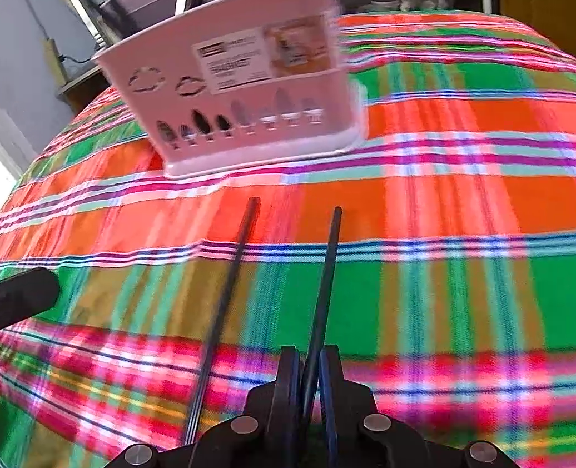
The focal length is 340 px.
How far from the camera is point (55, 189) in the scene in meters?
0.313

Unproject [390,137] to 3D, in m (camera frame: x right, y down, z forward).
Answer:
(0.061, -0.060, 0.198)

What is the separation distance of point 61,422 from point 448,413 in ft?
0.620

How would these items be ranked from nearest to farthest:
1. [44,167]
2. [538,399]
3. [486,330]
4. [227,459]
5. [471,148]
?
1. [227,459]
2. [538,399]
3. [486,330]
4. [471,148]
5. [44,167]

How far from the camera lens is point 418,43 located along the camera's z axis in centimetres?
26.3

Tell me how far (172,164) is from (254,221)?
0.320 ft

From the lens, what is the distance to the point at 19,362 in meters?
0.172

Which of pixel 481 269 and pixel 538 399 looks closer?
pixel 538 399

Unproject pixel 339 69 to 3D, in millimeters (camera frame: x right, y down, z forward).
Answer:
(27, -90, 170)

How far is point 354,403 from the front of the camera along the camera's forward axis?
8.4 cm

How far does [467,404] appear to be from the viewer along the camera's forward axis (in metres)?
0.095

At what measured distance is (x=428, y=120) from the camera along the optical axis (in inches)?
7.84

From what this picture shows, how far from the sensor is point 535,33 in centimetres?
27.7

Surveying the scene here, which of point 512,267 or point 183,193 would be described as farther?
point 183,193

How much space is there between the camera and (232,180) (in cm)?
21.1

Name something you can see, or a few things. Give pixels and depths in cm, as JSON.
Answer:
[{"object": "pink utensil holder", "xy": [247, 81], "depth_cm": 17.8}, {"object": "bright plaid cloth", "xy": [503, 232], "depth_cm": 13.2}]

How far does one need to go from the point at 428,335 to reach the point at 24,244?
1.140 feet

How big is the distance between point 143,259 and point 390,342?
146mm
